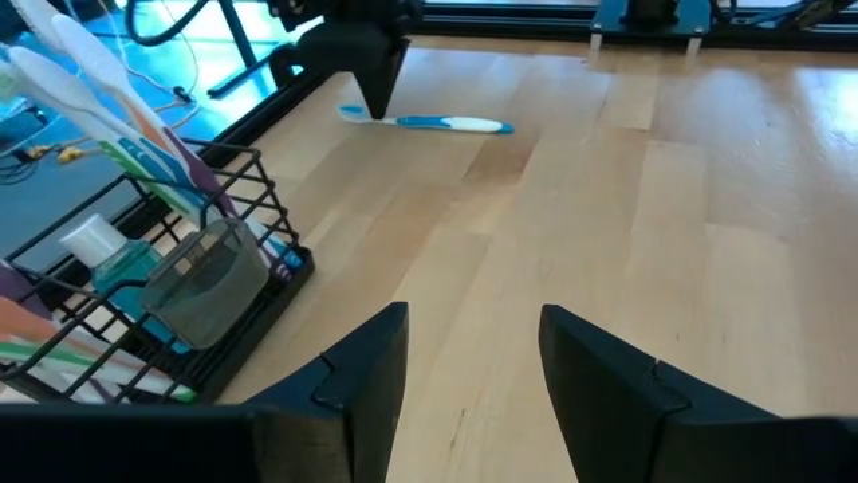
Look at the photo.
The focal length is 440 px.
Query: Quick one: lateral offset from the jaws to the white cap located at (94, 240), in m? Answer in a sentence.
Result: Taken left-right from the claw, the white cap located at (94, 240) is located 0.190 meters left.
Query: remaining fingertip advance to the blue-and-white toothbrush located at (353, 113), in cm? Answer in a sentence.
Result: Only counting the approach direction, the blue-and-white toothbrush located at (353, 113) is forward of the fingertip plane by 41.1 centimeters.
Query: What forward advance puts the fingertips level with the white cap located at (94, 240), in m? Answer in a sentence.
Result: The forward offset of the white cap located at (94, 240) from the gripper's fingertips along the gripper's axis is 0.118 meters.
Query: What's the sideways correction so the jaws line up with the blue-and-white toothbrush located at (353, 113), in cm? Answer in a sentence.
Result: Measured left/right from the fingertips, the blue-and-white toothbrush located at (353, 113) sits 10.1 centimeters left.
